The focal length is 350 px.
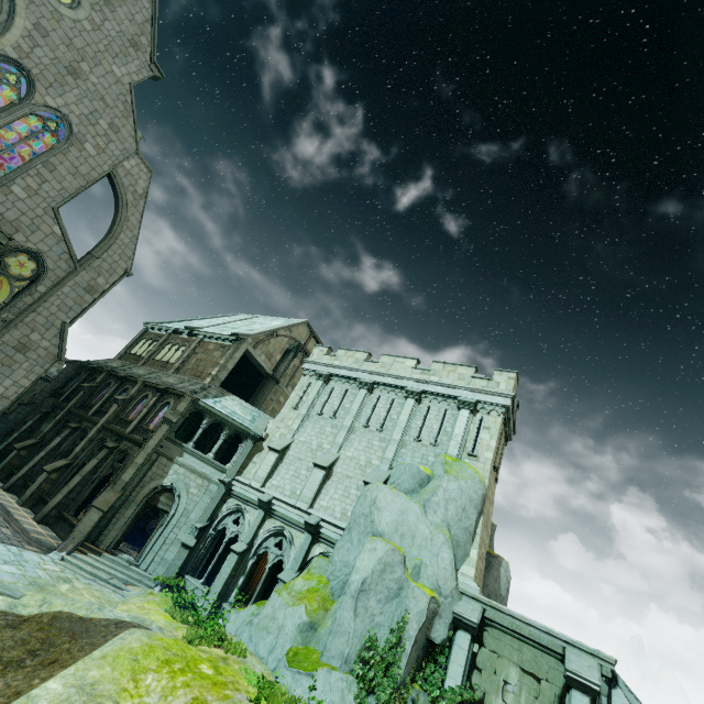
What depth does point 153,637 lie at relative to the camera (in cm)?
1109

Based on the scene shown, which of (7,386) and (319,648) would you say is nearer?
(319,648)

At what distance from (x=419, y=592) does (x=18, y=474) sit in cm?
2436

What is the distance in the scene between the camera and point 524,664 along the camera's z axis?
11664 millimetres

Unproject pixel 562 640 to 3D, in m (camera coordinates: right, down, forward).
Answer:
(6.94, 9.52, 11.60)

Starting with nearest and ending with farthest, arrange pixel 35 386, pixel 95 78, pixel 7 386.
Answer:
pixel 7 386, pixel 95 78, pixel 35 386

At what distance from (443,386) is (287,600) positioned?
41.8 ft

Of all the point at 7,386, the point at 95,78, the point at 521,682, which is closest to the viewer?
the point at 521,682

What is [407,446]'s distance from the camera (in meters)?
18.9

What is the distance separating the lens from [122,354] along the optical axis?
30.5 m

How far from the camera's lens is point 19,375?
19.0 meters

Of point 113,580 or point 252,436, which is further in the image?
point 252,436

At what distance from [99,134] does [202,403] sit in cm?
1703

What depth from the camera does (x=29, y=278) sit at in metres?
19.0

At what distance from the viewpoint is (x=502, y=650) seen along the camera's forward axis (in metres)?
12.2

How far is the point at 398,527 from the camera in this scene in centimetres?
1452

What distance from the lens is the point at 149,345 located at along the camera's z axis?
30031 mm

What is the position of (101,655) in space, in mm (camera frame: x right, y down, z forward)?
(-6754, 8179, 9500)

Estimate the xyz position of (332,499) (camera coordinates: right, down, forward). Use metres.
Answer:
(-0.99, 7.57, 18.02)

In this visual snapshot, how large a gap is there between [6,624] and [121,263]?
62.5 ft

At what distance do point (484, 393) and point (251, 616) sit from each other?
15.2m

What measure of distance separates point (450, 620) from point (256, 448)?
13849 mm

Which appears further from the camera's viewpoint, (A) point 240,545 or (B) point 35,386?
(B) point 35,386
